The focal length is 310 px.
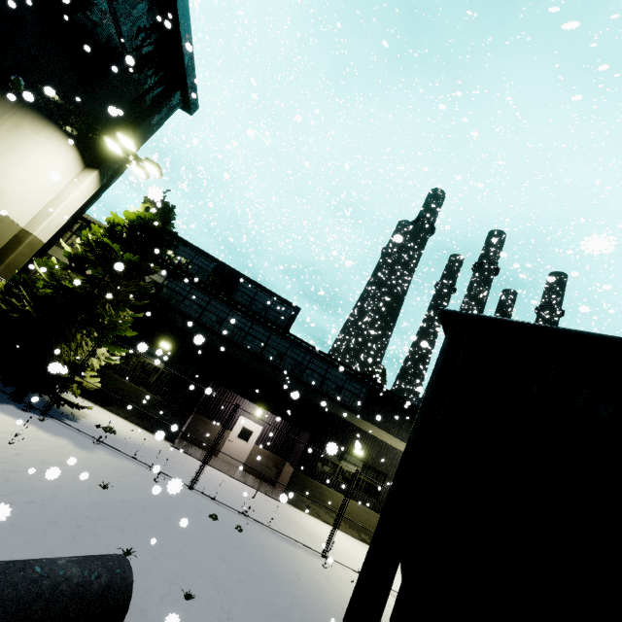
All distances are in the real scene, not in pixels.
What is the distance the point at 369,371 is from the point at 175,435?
28.6 metres

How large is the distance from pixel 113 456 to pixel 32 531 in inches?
204

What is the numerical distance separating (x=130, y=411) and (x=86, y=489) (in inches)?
338

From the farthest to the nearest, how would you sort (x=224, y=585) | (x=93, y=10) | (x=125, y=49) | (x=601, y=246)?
1. (x=125, y=49)
2. (x=93, y=10)
3. (x=224, y=585)
4. (x=601, y=246)

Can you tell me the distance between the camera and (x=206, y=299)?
17.3 metres

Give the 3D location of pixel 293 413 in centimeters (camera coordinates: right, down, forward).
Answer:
(-98, 558, 1694)

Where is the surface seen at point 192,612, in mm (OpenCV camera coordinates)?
(-1998, 5106, 5262)

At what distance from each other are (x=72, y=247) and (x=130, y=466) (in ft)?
40.8

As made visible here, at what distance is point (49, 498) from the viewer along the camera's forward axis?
244 inches

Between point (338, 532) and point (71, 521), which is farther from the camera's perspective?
point (338, 532)

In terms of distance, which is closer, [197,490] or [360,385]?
[197,490]

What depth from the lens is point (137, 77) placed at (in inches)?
541

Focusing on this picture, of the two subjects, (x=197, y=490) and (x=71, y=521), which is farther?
(x=197, y=490)

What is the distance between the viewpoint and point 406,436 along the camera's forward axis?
719 inches

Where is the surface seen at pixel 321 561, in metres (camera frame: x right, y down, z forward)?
(0.35, 8.57, 10.65)

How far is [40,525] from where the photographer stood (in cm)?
535

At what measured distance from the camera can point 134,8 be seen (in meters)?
11.8

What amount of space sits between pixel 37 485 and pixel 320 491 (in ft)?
42.9

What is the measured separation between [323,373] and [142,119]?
15921 millimetres

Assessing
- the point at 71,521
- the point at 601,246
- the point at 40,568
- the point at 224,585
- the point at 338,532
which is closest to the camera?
the point at 601,246

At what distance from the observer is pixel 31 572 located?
3.73 m

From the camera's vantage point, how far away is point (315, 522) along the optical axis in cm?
1520

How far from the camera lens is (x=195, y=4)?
1098 centimetres
